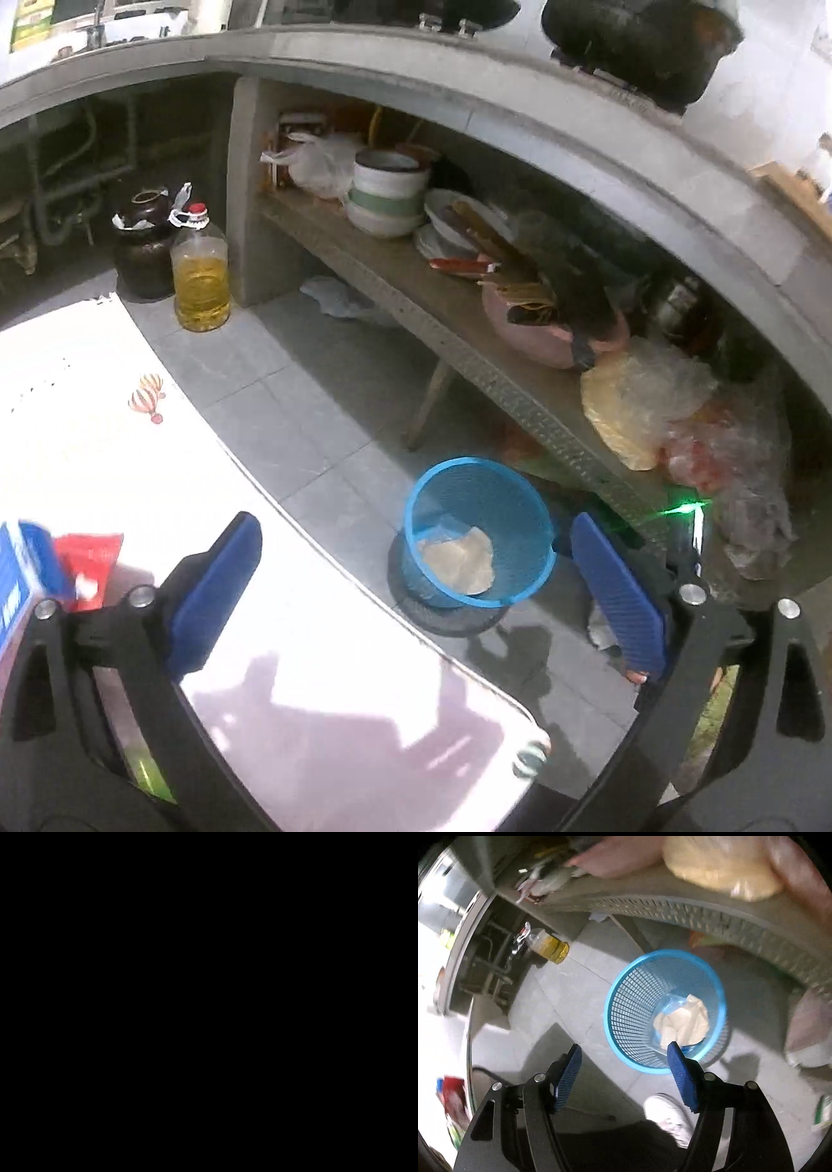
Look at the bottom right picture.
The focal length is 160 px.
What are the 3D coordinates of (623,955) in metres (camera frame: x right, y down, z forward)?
(0.001, -0.228, 0.677)

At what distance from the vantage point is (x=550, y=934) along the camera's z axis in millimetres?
864

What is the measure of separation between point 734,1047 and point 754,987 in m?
0.19

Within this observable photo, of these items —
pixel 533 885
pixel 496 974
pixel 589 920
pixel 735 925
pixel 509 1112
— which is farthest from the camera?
pixel 496 974

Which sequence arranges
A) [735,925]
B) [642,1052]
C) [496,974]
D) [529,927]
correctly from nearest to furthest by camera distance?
[735,925] < [642,1052] < [529,927] < [496,974]

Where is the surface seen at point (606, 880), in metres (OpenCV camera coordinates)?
(-0.036, -0.270, 0.260)

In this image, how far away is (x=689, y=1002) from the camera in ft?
1.17

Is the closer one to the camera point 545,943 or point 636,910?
point 636,910

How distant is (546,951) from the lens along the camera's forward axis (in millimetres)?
879

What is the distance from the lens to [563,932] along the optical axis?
0.88 metres

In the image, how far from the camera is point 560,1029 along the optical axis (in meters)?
0.77

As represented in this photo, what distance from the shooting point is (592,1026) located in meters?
0.65

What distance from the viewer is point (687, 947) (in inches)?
20.02

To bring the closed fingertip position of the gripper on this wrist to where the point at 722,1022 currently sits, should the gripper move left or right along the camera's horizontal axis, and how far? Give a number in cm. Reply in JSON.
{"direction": "right", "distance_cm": 14.7}

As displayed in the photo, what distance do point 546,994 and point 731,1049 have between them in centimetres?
102.3

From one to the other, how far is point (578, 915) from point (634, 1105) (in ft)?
3.47

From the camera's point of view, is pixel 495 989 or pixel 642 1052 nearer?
pixel 642 1052

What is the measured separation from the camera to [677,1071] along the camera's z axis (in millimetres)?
95

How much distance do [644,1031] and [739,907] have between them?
376 mm

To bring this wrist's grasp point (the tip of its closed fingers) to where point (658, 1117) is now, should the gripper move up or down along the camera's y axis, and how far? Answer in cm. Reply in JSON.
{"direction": "down", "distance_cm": 27.7}

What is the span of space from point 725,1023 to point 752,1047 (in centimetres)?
11.2

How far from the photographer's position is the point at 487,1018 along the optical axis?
1.06 metres

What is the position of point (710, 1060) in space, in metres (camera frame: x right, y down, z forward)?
(0.244, 0.148, 0.382)

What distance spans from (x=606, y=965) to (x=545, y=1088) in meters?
0.70

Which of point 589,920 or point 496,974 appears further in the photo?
point 496,974

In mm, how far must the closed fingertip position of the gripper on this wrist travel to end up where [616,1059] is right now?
445

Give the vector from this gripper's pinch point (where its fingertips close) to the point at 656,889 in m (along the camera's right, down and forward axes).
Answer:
(0.043, -0.195, 0.039)
